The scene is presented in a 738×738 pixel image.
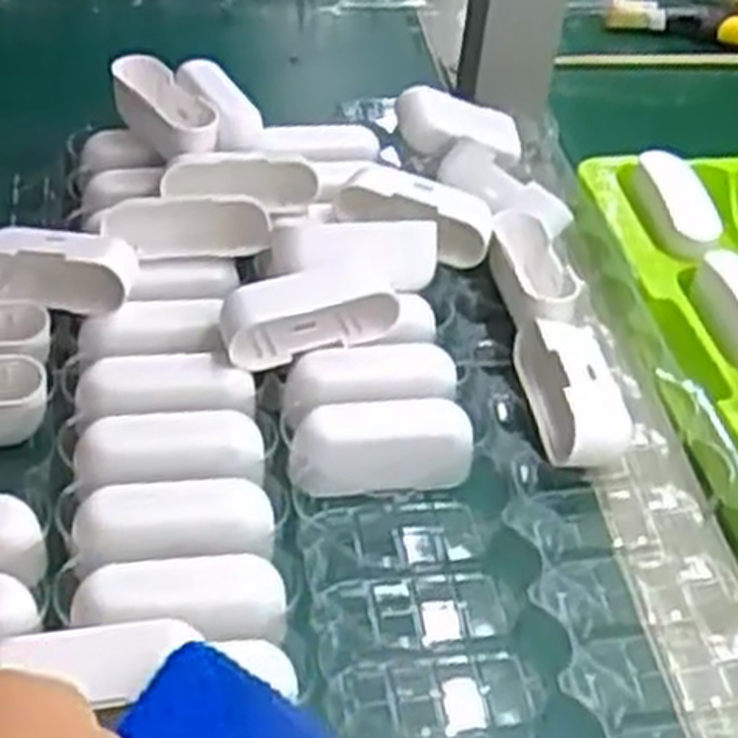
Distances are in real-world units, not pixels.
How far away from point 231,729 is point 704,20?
57.4 centimetres

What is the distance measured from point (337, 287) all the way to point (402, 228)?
36 mm

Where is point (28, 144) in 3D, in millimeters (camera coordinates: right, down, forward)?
(-161, -106, 566)

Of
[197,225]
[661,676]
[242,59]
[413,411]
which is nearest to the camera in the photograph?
[661,676]

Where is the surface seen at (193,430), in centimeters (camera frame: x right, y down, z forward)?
(-6.0, 2.0, 41.6)

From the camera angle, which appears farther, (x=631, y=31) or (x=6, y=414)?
(x=631, y=31)

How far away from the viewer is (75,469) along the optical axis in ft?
1.317

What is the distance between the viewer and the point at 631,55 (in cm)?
73.3

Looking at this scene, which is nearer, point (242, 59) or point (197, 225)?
point (197, 225)

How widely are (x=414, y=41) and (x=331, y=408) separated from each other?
1.215 ft

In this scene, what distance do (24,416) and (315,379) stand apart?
0.103 metres

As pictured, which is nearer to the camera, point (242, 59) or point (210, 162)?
point (210, 162)

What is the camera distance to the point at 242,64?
0.704 m

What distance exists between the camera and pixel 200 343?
449mm

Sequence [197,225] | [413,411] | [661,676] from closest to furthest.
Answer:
1. [661,676]
2. [413,411]
3. [197,225]

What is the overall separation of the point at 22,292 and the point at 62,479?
0.291ft

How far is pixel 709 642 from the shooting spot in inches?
15.73

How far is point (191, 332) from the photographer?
1.483ft

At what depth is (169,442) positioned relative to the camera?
410 mm

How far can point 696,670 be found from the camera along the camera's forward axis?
0.389 metres

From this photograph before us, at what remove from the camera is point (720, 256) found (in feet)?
1.662

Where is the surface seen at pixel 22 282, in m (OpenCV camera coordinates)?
(-0.130, -0.032, 0.452)

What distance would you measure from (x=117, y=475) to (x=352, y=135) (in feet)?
0.760
